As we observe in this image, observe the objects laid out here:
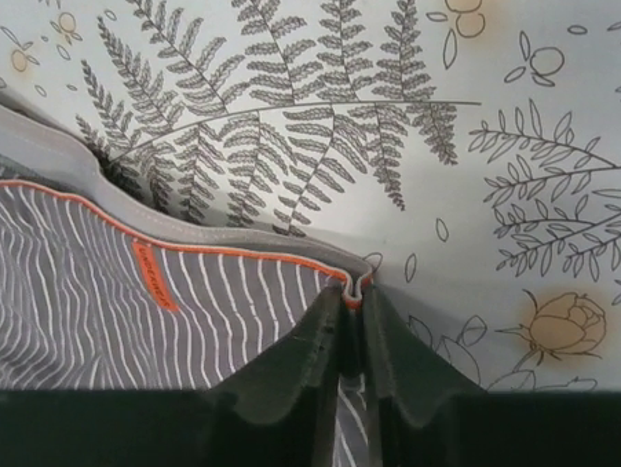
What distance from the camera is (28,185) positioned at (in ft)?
0.704

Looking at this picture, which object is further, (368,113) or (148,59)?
(148,59)

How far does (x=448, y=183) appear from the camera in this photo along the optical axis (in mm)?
136

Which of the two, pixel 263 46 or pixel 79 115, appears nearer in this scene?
pixel 263 46

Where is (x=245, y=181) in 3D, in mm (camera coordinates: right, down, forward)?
(-20, -16, 171)

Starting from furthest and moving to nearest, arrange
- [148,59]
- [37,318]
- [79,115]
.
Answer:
[37,318] > [79,115] > [148,59]

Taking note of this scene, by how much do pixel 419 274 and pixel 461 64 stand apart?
0.057m

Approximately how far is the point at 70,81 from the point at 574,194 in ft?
0.567

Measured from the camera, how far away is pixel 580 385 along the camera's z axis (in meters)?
0.133

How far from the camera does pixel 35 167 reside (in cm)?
22.0

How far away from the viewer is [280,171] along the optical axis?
163 mm

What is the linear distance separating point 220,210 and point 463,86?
8.9 cm

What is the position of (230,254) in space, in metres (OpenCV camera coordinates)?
(-0.025, 0.006, 0.173)

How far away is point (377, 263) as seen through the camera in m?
0.155

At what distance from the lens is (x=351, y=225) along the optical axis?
155 mm

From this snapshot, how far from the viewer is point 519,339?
0.454 feet

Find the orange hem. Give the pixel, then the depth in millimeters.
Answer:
[192,254], 179 millimeters

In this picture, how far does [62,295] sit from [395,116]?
17.0cm
